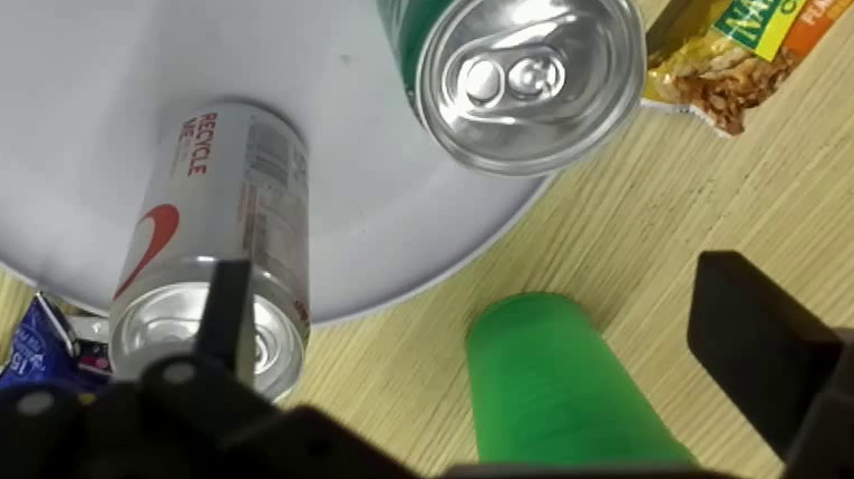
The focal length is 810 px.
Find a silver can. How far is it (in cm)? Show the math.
Pixel: (223, 195)
Edges: (134, 234), (307, 258)
Size in the image = √((307 − 134)² + (258 − 234)²) = 175 px
Real size ≈ 5.2 cm
Distance = focal length × real size ÷ size in the image = 810 × 5.2 ÷ 175 = 24.1 cm
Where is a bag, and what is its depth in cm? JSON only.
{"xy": [40, 352], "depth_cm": 31.1}
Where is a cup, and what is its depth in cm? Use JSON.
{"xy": [557, 384], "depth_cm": 30.1}
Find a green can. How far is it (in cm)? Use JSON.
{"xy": [492, 6], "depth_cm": 17.8}
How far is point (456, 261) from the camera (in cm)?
32.6
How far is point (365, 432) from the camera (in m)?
0.397
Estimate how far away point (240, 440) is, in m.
0.094
